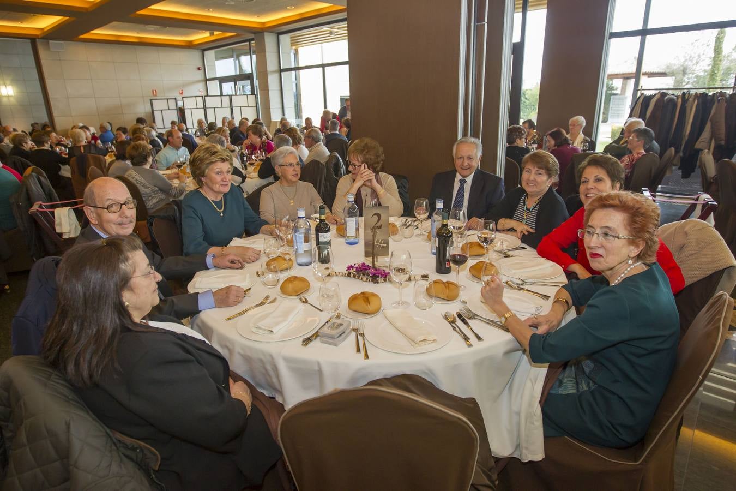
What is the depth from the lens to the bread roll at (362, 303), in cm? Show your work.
Opposite edges: (347, 303), (381, 303)
Real size parallel to the image plane ≈ 14.4 cm
Size in pixels = 381 − 347 = 34 px
Focal length ≈ 410 px
Distance from the camera = focal length × real size / size in pixels = 410 × 14.4 / 34 = 173.6 cm
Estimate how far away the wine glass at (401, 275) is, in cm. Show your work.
Opposite edges: (400, 249), (400, 307)
Real size parallel to the image plane ≈ 25.3 cm
Size in pixels = 307 − 249 = 58 px
Distance from the camera = focal length × real size / size in pixels = 410 × 25.3 / 58 = 178.8 cm
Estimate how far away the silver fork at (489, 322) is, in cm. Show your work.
Opposite edges: (459, 309), (508, 331)
Real size parallel to the image plane ≈ 22.3 cm
Size in pixels = √((508 − 459)² + (331 − 309)²) = 54 px
Distance from the camera = focal length × real size / size in pixels = 410 × 22.3 / 54 = 169.3 cm
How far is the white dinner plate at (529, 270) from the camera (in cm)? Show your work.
Opposite edges: (498, 269), (562, 269)
Real size parallel to the image plane ≈ 34.6 cm
Size in pixels = 562 − 498 = 64 px
Distance from the camera = focal length × real size / size in pixels = 410 × 34.6 / 64 = 221.7 cm
